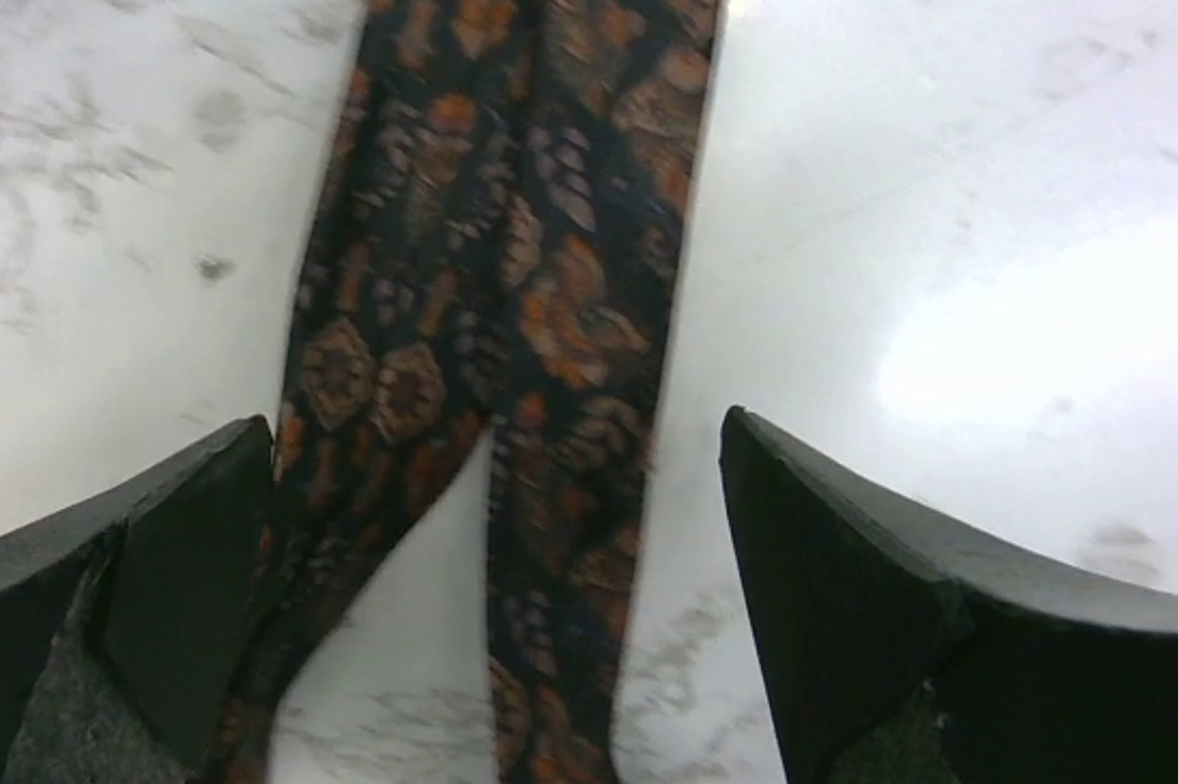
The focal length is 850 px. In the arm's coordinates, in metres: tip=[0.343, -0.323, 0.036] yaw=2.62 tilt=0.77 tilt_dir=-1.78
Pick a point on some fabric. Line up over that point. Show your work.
Fabric: pixel (486, 278)
Where the gripper would land: (517, 413)
Error right in the image ~ -0.008 m
Error up in the image ~ 0.026 m
Image right, in the arm's axes = (cos(yaw), sin(yaw)) = (cos(2.62), sin(2.62)) = (-0.867, 0.498)
Image up, in the arm's axes = (-sin(yaw), cos(yaw)) = (-0.498, -0.867)
Move = error right * image right + error up * image up = -0.008 * (-0.867, 0.498) + 0.026 * (-0.498, -0.867) = (-0.006, -0.027) m
New position = tip + move = (0.343, -0.323) + (-0.006, -0.027) = (0.337, -0.350) m
Length of the move = sqrt((-0.006)**2 + (-0.027)**2) = 0.028 m
Already lined up (within 0.02 m)? 0.028 >= 0.02, so no
